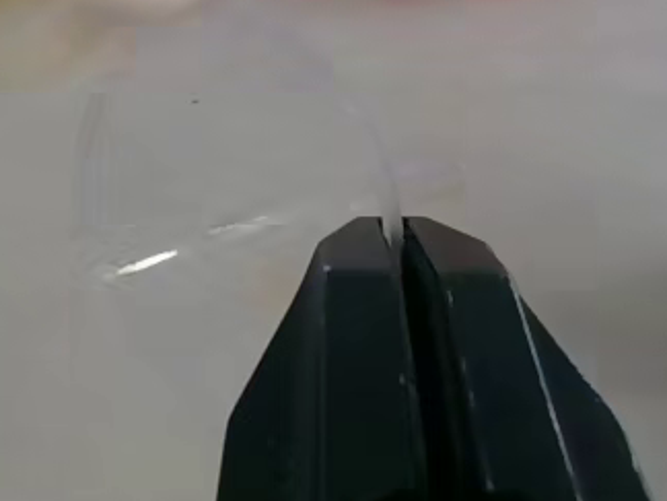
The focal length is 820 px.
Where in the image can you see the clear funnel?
(219, 182)

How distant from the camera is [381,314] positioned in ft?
0.23

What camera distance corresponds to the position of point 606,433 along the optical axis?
0.07 metres

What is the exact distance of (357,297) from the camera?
72 mm

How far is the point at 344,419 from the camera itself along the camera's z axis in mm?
62

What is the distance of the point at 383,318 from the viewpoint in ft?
0.23

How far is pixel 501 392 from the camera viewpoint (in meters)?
0.07

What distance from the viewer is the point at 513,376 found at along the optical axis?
0.07m
